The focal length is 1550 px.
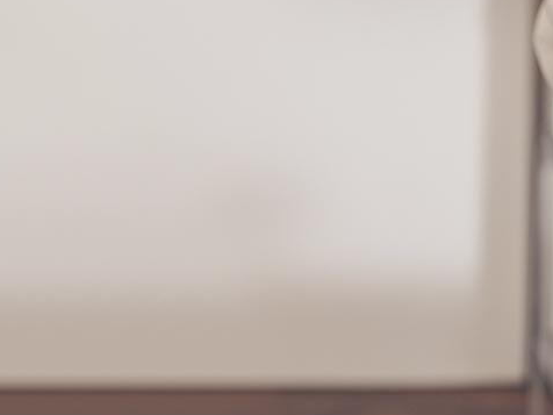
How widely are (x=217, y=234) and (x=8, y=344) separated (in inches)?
17.7

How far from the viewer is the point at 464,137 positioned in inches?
110

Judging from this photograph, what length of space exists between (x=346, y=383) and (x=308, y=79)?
1.95ft

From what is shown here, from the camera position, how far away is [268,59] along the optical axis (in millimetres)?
2754

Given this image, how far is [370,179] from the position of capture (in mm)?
2829

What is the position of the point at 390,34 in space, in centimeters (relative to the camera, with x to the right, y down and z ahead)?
(20, -31, 275)

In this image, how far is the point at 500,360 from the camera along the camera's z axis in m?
2.94

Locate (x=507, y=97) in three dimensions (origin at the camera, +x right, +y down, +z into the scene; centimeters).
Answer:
(42, -20, 278)

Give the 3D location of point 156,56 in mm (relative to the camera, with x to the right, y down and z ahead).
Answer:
(-212, -268, 2753)

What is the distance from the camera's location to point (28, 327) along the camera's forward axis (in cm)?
291

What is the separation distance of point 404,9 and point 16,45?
689mm

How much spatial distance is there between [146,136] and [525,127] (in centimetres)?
69

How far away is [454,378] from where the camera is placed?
9.67ft

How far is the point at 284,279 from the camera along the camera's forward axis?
288 centimetres

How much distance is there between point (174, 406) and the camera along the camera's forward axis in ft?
9.32

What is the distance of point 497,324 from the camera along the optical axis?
9.60 ft

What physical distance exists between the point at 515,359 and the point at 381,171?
0.46 m

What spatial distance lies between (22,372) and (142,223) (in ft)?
1.23
